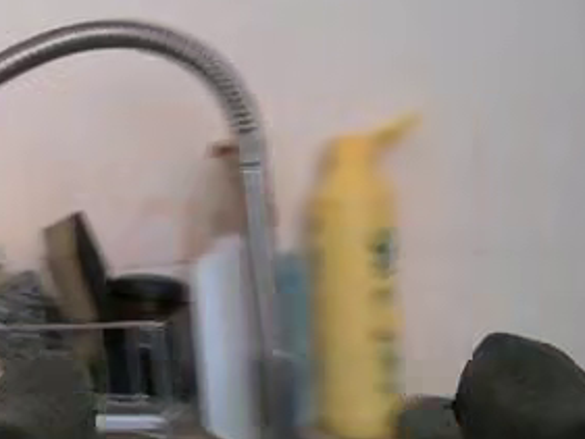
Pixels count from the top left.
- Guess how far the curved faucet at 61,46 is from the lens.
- 425 millimetres
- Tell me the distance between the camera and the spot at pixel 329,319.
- 513 millimetres
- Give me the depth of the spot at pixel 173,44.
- 448 millimetres
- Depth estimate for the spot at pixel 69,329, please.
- 522 millimetres
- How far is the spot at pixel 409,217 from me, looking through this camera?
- 546 millimetres
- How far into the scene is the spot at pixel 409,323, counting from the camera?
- 546 millimetres
